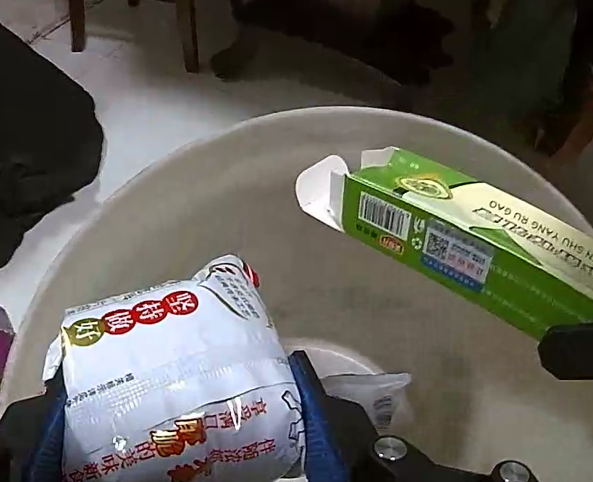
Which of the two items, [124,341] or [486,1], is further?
[486,1]

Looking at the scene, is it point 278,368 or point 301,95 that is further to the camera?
point 301,95

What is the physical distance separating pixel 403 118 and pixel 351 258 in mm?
100

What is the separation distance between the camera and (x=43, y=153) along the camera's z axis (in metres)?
0.793

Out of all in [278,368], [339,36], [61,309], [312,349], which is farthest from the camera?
[339,36]

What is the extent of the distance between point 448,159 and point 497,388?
5.55 inches

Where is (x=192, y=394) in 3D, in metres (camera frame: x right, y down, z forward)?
(-0.020, 0.032, 0.086)

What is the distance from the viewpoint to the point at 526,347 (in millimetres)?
216

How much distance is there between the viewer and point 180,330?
0.097m

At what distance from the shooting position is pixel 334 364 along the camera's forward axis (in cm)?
33.9

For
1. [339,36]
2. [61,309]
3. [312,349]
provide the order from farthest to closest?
[339,36] > [312,349] > [61,309]

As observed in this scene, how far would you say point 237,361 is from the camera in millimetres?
96

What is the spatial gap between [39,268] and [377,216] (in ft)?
2.638

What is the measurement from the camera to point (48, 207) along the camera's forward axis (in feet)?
2.645

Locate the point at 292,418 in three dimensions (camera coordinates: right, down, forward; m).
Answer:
(0.000, 0.039, 0.094)

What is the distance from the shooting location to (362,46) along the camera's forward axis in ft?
3.133

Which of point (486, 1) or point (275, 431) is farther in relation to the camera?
point (486, 1)

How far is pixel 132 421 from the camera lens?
0.079 meters

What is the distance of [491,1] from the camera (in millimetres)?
1162

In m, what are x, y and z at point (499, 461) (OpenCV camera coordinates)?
(0.130, 0.127, 0.224)

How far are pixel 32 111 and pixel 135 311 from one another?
931 mm

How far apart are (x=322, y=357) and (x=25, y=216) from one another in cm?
72.7

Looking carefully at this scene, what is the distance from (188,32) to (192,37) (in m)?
0.019
